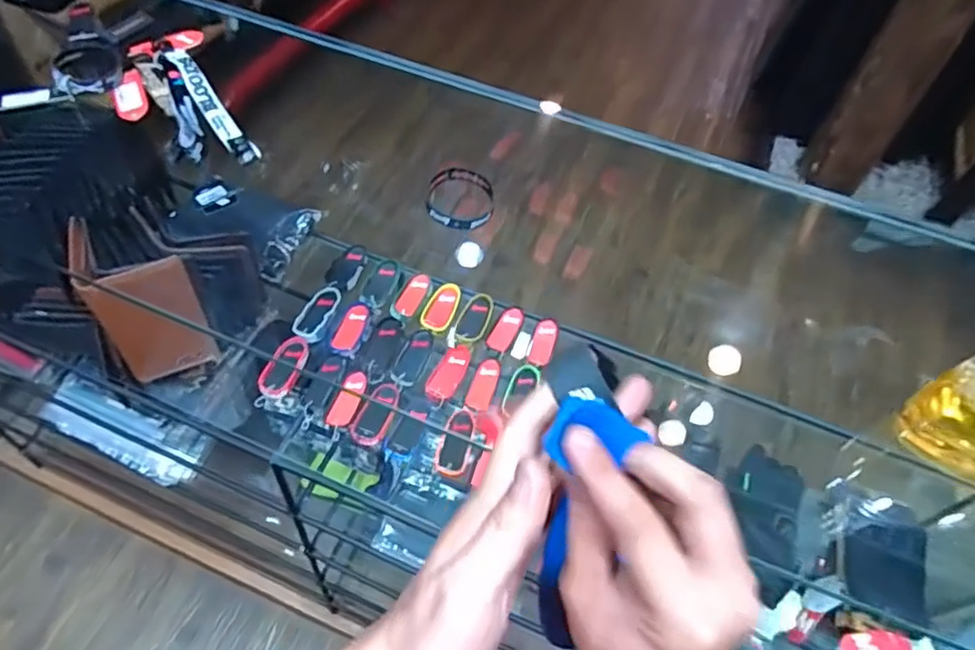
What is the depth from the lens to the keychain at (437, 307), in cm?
85.1
